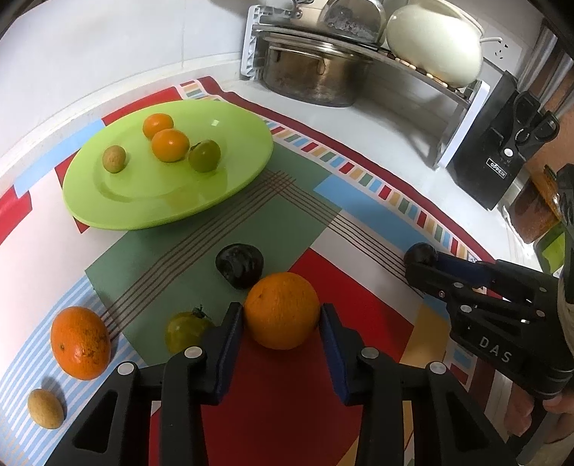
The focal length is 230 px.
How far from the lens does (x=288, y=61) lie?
0.977 ft

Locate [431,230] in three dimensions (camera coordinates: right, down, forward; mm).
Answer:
(150, -5, 209)

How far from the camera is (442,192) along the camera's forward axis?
266 mm

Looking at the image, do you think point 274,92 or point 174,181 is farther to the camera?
point 274,92

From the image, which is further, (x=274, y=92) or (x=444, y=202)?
(x=274, y=92)

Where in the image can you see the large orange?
(282,310)

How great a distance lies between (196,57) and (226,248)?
14.73 inches

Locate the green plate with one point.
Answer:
(132, 205)

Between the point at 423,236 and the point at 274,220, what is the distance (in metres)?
0.144

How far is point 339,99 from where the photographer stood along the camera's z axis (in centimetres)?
34.7

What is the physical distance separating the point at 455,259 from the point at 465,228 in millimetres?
126

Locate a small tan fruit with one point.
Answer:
[45,408]

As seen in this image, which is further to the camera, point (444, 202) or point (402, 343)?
point (444, 202)

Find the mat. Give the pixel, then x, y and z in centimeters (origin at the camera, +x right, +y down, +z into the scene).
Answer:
[303,410], at (1.0, 9.6, 10.0)

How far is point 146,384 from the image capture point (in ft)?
0.182

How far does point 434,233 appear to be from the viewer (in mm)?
207

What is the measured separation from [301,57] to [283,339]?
1.217 ft

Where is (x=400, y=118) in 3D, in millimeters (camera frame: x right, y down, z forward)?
(247, -253, 422)

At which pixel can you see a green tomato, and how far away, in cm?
(185, 332), 9.6 cm

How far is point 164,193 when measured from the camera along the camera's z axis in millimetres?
170

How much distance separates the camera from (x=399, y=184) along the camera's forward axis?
0.808 ft

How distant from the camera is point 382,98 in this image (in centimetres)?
43.8
